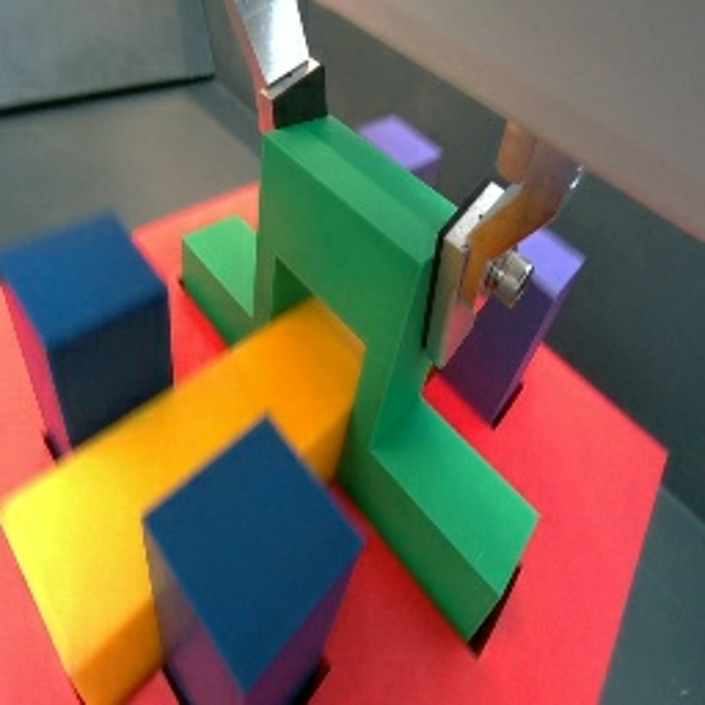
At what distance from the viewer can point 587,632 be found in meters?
0.14

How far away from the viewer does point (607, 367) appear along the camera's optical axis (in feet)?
0.90

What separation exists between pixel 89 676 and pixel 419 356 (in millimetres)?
99

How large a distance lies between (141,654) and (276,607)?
0.175ft

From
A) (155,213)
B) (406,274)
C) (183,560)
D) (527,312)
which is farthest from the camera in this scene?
(155,213)

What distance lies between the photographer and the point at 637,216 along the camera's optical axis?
0.25 metres

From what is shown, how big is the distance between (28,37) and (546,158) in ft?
1.36

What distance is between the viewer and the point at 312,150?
0.12m

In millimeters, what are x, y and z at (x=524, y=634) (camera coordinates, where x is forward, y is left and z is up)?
(137, -58, -68)

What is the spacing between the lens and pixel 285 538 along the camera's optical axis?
0.08m

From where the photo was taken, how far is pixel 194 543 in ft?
0.25

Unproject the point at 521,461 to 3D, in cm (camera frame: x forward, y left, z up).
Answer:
(17.8, -7.4, -3.4)

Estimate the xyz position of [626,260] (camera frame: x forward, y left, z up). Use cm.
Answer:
(25.8, -17.1, 4.2)

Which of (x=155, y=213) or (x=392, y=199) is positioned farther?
(x=155, y=213)

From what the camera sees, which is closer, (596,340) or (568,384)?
(568,384)

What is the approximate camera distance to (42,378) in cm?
10.7

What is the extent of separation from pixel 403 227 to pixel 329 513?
0.185ft

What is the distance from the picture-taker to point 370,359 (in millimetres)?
122

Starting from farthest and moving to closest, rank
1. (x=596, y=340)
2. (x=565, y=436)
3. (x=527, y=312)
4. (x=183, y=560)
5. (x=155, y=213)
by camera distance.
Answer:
(x=155, y=213)
(x=596, y=340)
(x=565, y=436)
(x=527, y=312)
(x=183, y=560)

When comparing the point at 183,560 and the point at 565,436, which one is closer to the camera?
the point at 183,560

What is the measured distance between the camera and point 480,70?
0.07m

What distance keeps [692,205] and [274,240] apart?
0.10m

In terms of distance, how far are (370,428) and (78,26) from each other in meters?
0.39
